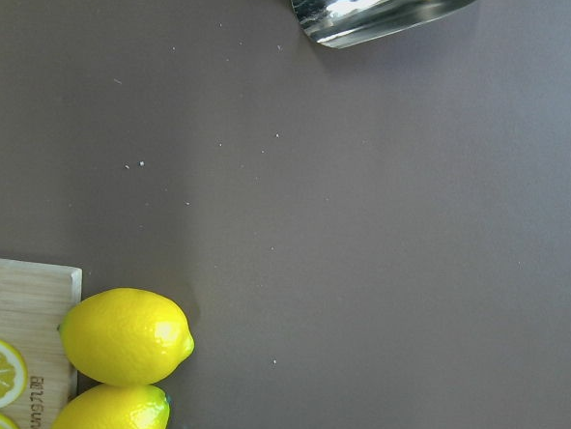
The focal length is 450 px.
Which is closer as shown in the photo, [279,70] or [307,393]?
[279,70]

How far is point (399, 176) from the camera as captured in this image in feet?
1.13

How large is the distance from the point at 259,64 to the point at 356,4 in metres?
0.08

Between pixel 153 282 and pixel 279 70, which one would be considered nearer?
pixel 279 70

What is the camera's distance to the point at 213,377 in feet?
1.21

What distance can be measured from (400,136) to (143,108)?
0.19m

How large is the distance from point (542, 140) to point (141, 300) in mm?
326

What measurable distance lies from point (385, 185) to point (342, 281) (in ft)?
0.27

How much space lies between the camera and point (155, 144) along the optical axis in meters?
0.33

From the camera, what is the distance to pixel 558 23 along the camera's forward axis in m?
0.33

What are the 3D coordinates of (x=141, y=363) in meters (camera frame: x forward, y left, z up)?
(0.315, 0.100, -0.104)

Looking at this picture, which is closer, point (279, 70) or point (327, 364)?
point (279, 70)

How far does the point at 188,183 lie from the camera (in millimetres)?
339

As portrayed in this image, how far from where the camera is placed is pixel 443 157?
1.121ft

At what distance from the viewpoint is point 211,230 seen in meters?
0.35

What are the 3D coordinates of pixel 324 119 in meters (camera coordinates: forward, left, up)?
(0.334, -0.029, 0.071)

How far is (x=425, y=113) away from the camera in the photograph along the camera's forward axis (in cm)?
33.5

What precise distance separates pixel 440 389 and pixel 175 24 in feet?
1.17

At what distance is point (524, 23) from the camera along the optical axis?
326mm

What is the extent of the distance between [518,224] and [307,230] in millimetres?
168

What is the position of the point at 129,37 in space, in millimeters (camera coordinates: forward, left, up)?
(319, 111, 127)
